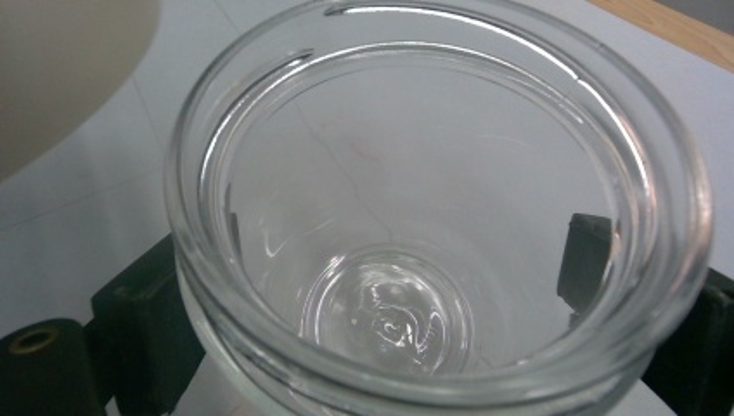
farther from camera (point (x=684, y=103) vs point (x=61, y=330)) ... point (x=684, y=103)
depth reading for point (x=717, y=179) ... 9 inches
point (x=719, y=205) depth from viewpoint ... 9 inches
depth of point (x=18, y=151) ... 10 inches
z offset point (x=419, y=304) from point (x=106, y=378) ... 4 inches
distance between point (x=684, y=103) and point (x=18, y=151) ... 18 inches
